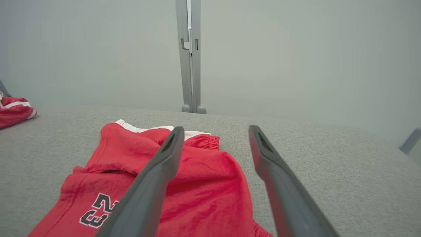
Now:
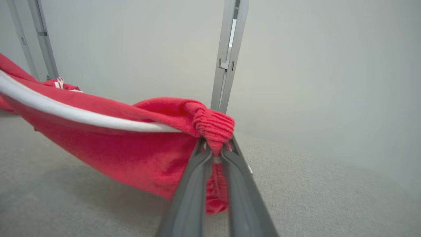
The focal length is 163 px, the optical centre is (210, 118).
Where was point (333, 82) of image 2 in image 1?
[301, 46]
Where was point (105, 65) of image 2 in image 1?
[55, 68]
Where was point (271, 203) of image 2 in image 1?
[253, 182]
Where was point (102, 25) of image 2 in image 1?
[41, 23]
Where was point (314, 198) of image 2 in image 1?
[298, 166]
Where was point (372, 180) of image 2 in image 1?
[352, 136]
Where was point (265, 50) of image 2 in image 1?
[228, 21]
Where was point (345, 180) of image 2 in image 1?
[326, 141]
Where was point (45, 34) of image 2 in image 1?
out of view
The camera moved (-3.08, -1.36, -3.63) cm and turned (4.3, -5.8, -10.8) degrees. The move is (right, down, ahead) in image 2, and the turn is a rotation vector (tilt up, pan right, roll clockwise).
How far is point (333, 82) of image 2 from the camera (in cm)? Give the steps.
Same point in image 1: (301, 46)
Lens distortion: small
Corrected for the turn = (301, 46) rotated by (-4.3, 5.8, 10.8) degrees = (333, 76)
Parallax in y = 76 - 82 = -6 px, too small to triangulate
Estimated depth ~ 55.8 cm
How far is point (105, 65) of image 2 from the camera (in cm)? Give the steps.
Same point in image 1: (55, 68)
Lens distortion: too large to triangulate
Estimated depth ~ 81.6 cm
